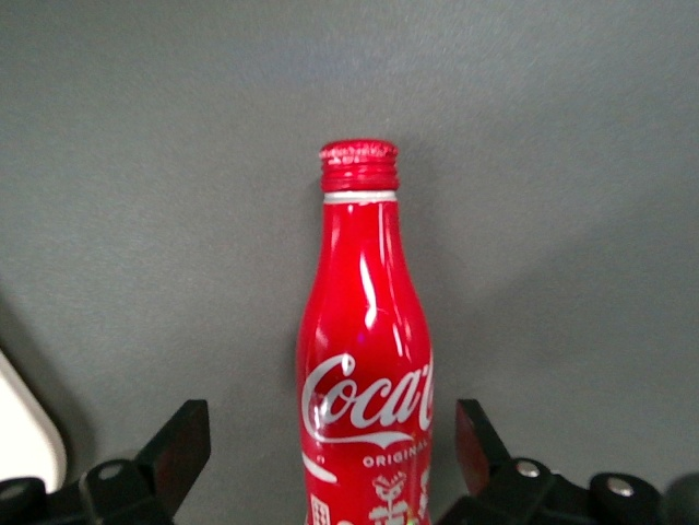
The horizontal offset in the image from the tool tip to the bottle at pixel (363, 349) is 13 millimetres to the right.
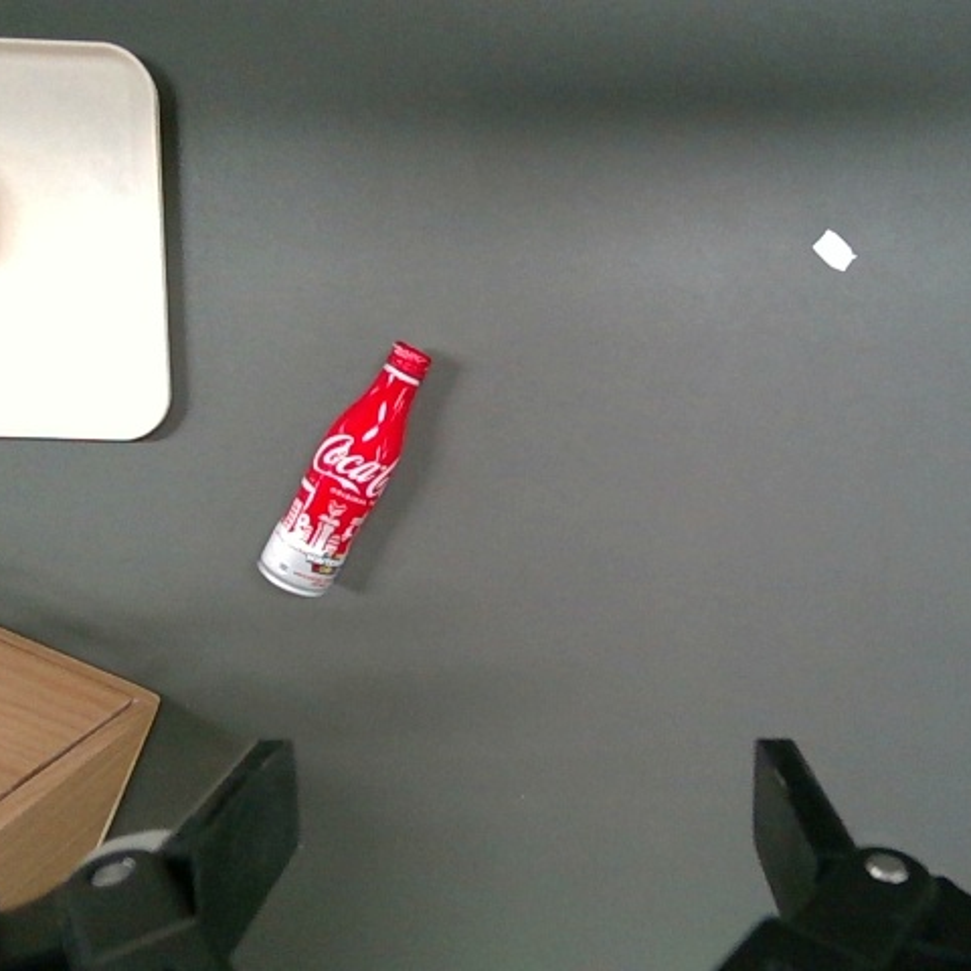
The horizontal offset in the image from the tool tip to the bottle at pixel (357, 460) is 133 millimetres to the left.
